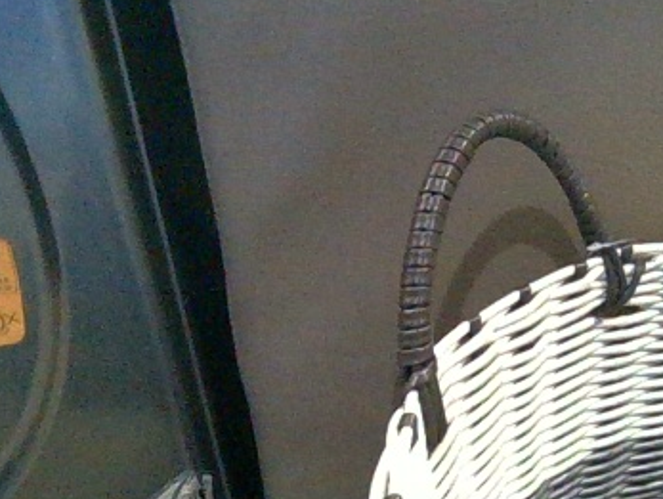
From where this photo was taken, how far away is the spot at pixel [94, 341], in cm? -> approximately 42.9cm
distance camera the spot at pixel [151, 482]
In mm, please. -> approximately 469mm
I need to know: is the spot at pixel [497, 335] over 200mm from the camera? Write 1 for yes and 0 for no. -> 1
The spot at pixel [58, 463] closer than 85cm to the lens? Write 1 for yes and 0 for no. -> 1
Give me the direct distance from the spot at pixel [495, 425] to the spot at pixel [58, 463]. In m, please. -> approximately 0.279m
